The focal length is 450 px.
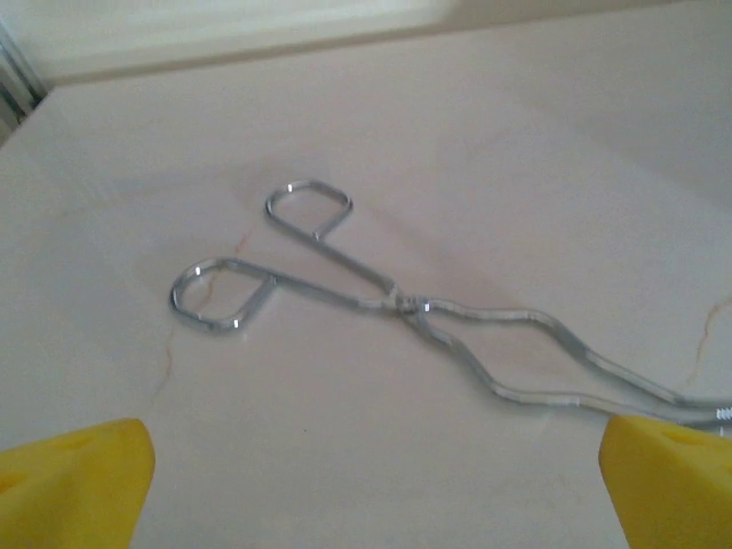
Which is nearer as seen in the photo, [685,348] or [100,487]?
[100,487]

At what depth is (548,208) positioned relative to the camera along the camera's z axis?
222mm

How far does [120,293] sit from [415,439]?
0.515 feet

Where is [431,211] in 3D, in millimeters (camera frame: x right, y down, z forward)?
(33, -32, 230)

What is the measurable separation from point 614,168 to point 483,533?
7.63 inches

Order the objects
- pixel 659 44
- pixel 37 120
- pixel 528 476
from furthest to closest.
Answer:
pixel 37 120
pixel 659 44
pixel 528 476

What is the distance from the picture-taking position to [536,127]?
0.27 meters

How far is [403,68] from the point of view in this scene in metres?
0.34

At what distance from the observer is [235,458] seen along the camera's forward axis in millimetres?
157

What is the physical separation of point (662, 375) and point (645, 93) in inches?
8.06

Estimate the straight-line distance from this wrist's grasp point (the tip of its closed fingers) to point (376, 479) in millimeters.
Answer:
63

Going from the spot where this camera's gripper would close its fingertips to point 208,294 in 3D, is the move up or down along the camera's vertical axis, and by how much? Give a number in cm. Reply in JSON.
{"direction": "up", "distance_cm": 2.5}

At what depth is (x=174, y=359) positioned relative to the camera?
0.614ft

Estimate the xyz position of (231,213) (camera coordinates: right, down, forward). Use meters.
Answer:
(-0.074, -0.033, 0.247)

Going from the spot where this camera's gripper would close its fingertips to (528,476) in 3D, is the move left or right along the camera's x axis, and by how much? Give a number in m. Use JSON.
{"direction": "right", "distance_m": 0.050}

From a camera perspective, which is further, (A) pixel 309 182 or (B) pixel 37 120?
(B) pixel 37 120

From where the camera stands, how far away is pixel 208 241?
9.21 inches

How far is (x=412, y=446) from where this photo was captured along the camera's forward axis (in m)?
0.15

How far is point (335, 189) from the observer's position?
0.25 m

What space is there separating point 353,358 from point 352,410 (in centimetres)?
2.1

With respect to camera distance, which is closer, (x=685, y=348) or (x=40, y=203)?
(x=685, y=348)

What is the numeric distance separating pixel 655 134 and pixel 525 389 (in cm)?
18.4

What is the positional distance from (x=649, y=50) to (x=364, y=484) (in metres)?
0.34

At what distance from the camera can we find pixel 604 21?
354 millimetres

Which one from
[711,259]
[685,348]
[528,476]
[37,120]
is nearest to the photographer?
[528,476]

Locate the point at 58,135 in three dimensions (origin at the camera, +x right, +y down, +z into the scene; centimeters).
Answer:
(-23.1, -10.4, 33.4)

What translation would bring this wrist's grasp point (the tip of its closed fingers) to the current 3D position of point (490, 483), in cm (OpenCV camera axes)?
(3.8, 3.2, 4.9)
